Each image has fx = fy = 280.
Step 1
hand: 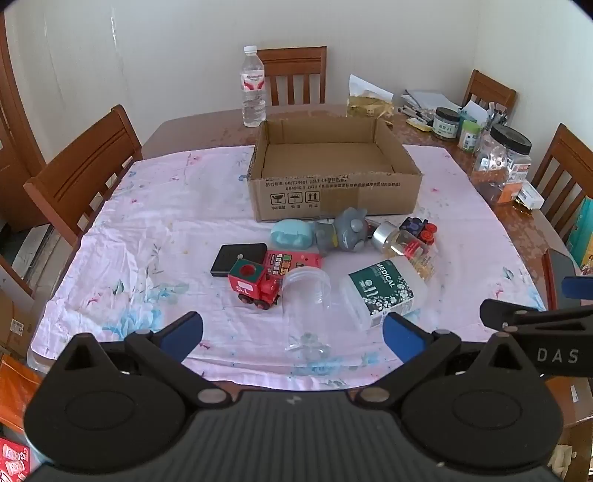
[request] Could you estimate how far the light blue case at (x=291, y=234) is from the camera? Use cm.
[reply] roughly 36.4 centimetres
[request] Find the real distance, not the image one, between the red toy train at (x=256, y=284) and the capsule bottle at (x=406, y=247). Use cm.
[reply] roughly 18.3 centimetres
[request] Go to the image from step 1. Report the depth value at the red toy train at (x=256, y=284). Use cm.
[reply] roughly 28.2 centimetres
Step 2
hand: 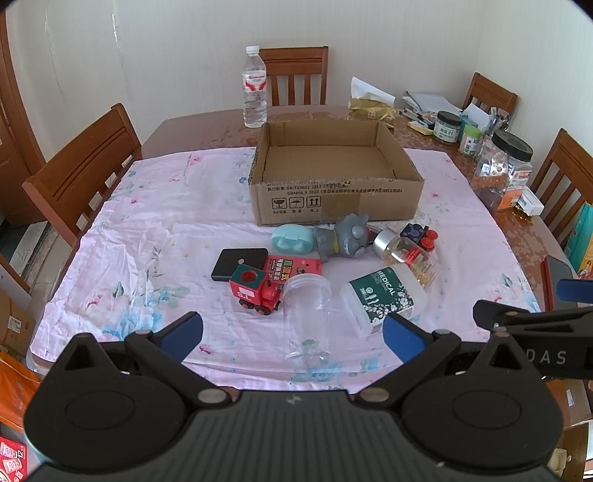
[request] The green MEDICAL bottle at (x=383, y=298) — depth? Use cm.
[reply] roughly 27.7 centimetres
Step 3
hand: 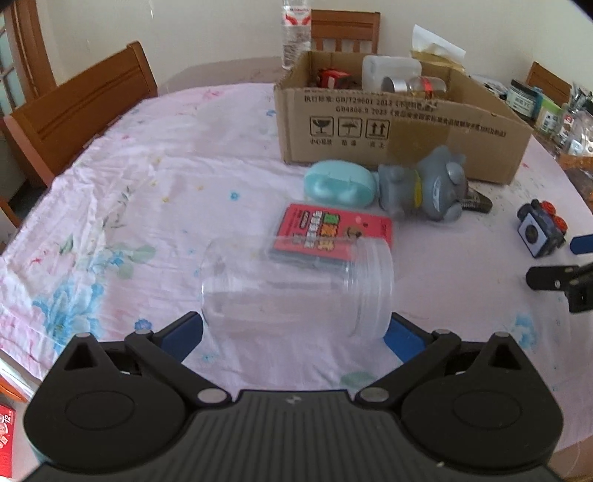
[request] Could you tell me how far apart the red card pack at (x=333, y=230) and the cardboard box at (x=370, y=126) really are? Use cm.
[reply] roughly 10.2 centimetres
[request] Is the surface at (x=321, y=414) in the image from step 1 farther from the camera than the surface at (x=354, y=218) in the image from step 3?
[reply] nope
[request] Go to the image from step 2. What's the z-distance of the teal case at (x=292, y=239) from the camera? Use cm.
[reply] roughly 36.4 centimetres
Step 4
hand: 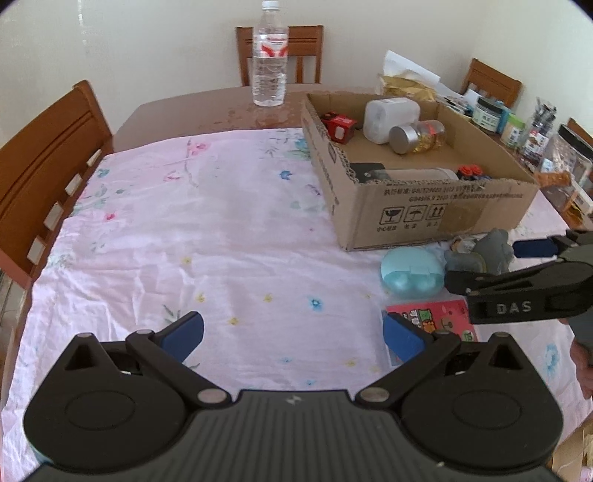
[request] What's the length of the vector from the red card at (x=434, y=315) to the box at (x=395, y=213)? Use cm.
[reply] roughly 9.0 centimetres
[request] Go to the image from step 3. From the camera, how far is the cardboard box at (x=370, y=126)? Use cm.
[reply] roughly 21.0 centimetres
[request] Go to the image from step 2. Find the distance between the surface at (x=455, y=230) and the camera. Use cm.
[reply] roughly 40.0 centimetres
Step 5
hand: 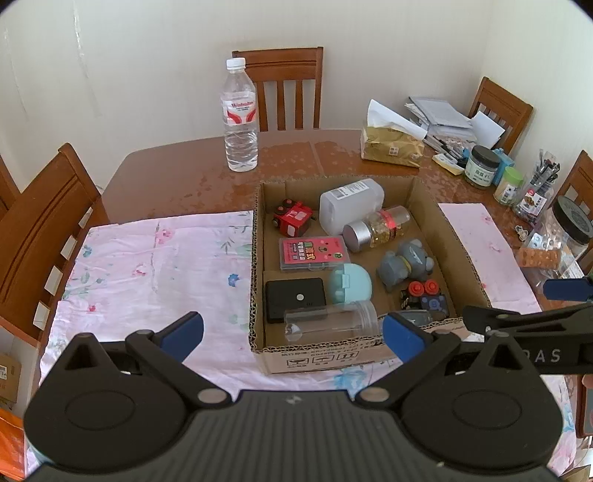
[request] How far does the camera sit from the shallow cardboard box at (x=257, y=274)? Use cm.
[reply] roughly 28.6 centimetres
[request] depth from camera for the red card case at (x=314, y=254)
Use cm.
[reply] roughly 34.6 centimetres
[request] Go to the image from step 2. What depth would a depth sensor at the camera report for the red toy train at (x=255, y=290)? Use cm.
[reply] roughly 28.2 centimetres
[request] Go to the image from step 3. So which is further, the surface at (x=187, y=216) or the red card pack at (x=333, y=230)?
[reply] the surface at (x=187, y=216)
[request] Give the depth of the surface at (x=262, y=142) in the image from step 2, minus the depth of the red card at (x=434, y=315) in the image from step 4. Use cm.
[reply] 27.4 centimetres
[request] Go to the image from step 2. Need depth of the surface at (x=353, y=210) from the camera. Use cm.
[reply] roughly 39.3 centimetres
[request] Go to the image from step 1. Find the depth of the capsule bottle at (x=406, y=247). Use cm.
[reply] roughly 31.7 centimetres
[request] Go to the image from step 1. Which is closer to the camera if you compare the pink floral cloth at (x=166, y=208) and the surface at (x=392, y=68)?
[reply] the pink floral cloth at (x=166, y=208)
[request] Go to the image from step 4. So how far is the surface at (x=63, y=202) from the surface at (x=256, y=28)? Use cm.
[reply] roughly 46.6 centimetres
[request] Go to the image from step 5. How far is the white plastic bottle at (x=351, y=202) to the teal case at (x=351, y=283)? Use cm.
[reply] roughly 10.9 centimetres
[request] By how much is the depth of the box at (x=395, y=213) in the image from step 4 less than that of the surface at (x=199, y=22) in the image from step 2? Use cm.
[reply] 74.6 centimetres
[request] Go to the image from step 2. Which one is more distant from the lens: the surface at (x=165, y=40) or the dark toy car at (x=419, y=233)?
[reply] the surface at (x=165, y=40)
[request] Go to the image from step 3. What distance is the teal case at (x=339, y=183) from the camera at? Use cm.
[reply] roughly 20.2 centimetres
